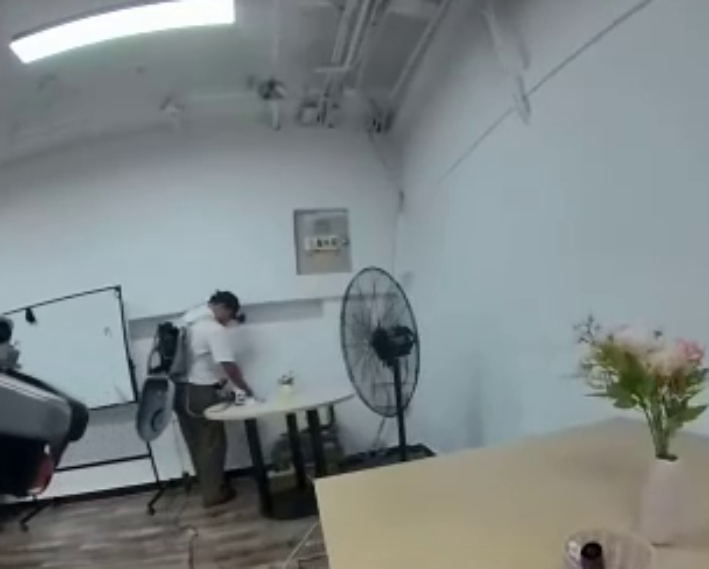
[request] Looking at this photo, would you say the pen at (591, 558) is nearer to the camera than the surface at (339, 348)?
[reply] yep
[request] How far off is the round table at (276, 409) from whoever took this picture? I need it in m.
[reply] 1.903 metres
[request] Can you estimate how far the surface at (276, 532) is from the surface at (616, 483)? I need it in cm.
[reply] 193.8 centimetres
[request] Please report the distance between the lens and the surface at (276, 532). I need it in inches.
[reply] 68.2 inches
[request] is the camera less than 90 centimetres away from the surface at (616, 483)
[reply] yep
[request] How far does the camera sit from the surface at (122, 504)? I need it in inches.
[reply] 92.9 inches
